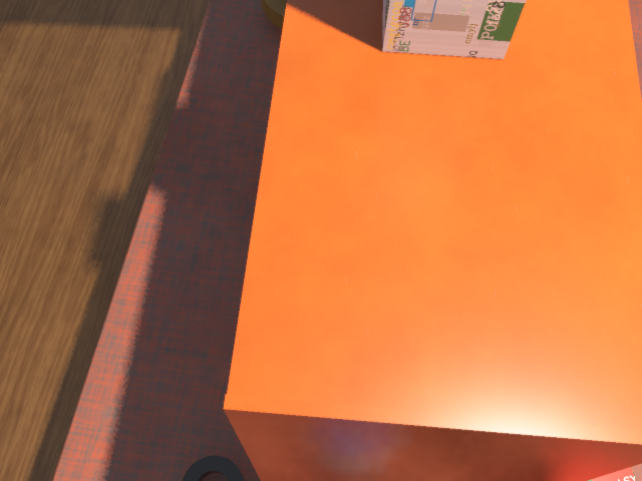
camera-to-point at (x=530, y=5) distance: 16.9 inches
estimated depth of the point at (x=97, y=231): 58.4 inches
sensor-to-point at (x=309, y=192) distance: 14.4 inches
the point at (x=163, y=454) camera depth: 28.1 inches
depth at the point at (x=562, y=67): 16.0 inches
the point at (x=408, y=127) depth estimate: 15.2 inches
the point at (x=493, y=26) depth estimate: 15.1 inches
